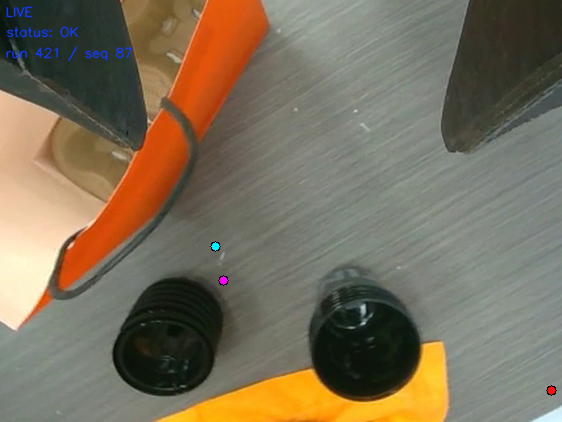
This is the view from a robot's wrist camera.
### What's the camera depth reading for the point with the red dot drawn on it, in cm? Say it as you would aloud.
fifty-five centimetres

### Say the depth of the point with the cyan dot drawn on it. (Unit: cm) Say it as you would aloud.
fifty-two centimetres

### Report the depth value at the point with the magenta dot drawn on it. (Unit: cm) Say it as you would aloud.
fifty-three centimetres

